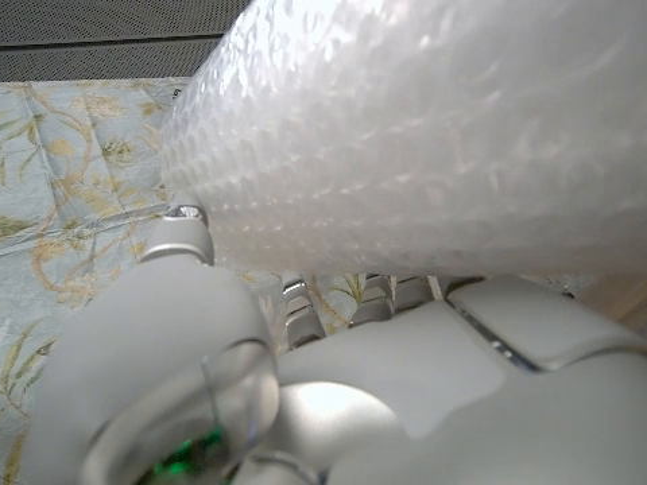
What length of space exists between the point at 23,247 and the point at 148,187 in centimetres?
18.6

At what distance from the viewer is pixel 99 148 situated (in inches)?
19.78

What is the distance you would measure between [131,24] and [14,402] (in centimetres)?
72.0

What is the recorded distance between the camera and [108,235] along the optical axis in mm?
466

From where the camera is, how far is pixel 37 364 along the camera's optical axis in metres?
0.354

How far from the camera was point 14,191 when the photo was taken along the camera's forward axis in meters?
0.444

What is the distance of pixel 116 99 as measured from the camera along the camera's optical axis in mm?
518

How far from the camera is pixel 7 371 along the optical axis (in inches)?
13.46

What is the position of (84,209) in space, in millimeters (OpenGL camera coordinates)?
(-382, 48, -470)

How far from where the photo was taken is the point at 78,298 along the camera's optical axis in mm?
407

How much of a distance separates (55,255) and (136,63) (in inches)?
17.50

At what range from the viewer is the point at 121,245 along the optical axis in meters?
0.464

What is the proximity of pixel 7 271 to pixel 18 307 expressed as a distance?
0.057 metres

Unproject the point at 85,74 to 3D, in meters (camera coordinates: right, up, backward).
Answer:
(-0.478, 0.309, -0.599)
